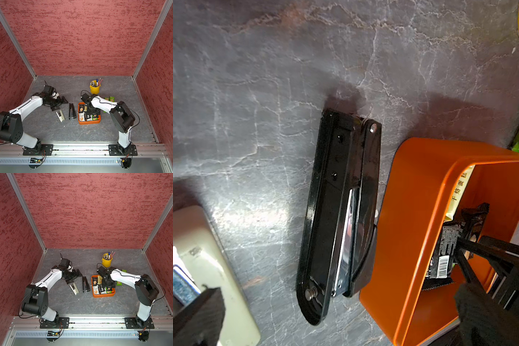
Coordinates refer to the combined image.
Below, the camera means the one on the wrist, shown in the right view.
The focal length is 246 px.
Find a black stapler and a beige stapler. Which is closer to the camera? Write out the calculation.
Black stapler: pixel (342, 207), depth ~ 17.0 cm
Beige stapler: pixel (175, 283), depth ~ 12.6 cm
Comparison: 12.6 < 17.0
Answer: beige stapler
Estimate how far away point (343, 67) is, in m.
0.17
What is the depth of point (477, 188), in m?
0.34
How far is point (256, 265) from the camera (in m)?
0.18
